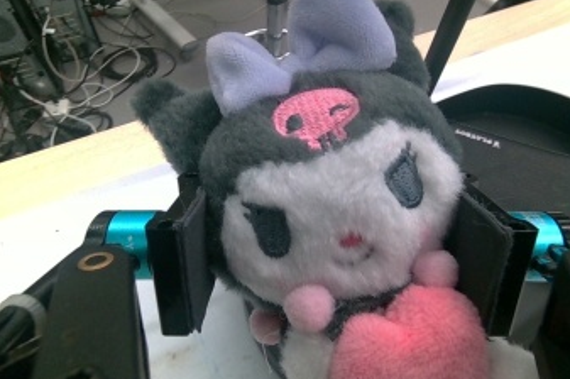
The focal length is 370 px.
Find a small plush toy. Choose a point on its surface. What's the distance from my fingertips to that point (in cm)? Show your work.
Where the fingertips would meet: at (322, 212), depth ~ 11.4 cm
Small plush toy: at (313, 141), depth ~ 8.2 cm
Forward = object depth - fingertip depth = 8.2 - 11.4 = -3.2 cm
Right of the fingertips ~ -0.5 cm
Down from the fingertips ~ -1.8 cm
Total distance = sqrt(forward**2 + right**2 + down**2) = sqrt((-3.2)**2 + (-0.5)**2 + (-1.8)**2) = 3.7 cm
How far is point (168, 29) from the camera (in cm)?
137.0
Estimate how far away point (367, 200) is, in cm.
7.9
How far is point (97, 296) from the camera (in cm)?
6.1
